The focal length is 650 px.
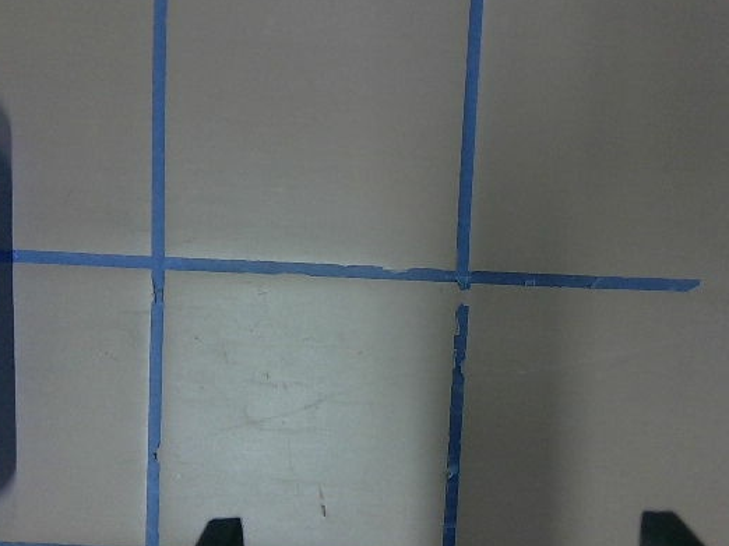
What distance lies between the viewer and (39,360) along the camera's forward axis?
522 millimetres

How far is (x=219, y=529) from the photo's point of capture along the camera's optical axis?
5.45 inches

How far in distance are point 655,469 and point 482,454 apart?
0.14 metres

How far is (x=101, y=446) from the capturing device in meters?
0.53

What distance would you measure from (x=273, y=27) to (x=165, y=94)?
0.10 metres

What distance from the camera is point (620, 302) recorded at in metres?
0.50

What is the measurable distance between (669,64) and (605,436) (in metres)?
0.29

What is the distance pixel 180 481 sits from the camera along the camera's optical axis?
0.52 m

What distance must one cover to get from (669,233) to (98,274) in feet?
1.47

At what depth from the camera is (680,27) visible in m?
0.49

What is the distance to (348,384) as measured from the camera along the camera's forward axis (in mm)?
514

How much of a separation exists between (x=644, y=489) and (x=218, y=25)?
49.6cm

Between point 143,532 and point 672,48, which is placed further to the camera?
point 143,532

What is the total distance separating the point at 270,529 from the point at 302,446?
0.246 ft

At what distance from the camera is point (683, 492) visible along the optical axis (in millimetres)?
508

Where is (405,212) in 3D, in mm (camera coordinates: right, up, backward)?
(32, 47, -504)

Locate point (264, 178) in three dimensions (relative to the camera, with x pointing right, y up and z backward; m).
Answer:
(-0.077, 0.074, -0.507)

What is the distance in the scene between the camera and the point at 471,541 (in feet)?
1.70

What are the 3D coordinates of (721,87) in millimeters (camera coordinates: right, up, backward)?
(274, 143, -489)
